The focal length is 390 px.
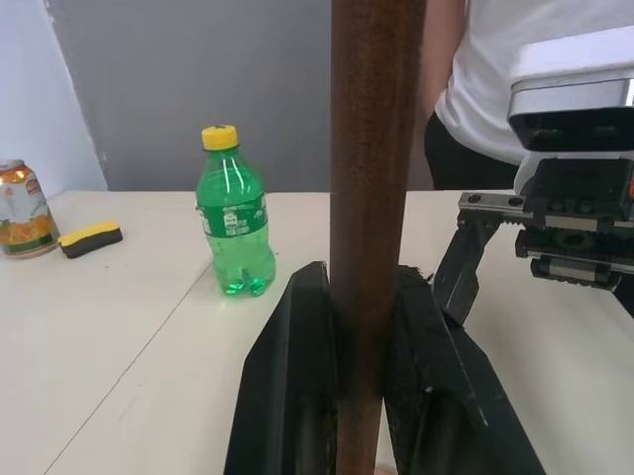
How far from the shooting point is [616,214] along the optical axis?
139 mm

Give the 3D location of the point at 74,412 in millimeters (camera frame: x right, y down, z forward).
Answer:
(-169, 121, 271)

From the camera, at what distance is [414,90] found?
60 millimetres

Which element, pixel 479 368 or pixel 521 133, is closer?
pixel 479 368

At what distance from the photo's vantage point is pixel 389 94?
0.06 meters

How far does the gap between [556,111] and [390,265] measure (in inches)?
3.84

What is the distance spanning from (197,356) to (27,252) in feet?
1.06

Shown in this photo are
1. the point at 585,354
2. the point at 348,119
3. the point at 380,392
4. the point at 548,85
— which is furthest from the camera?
the point at 585,354

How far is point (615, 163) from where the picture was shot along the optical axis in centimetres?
14.9

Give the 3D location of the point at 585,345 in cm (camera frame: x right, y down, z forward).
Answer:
(19.6, 7.7, 28.1)

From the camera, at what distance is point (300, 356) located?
0.207 feet

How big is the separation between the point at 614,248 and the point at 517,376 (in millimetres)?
139

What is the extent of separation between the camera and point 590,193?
5.76 inches

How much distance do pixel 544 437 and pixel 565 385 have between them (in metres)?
0.05

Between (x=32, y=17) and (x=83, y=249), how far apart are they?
1.540ft

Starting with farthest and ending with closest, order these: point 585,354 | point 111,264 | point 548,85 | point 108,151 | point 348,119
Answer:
point 108,151 > point 111,264 > point 585,354 > point 548,85 > point 348,119

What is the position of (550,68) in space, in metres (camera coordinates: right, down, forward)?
(0.077, -0.057, 0.127)

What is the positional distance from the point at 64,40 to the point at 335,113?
864 mm

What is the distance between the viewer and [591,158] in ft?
0.51

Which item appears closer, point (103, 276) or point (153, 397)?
point (153, 397)

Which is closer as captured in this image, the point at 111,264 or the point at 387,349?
the point at 387,349

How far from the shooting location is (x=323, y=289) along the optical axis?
0.258ft

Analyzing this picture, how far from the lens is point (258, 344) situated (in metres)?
0.07
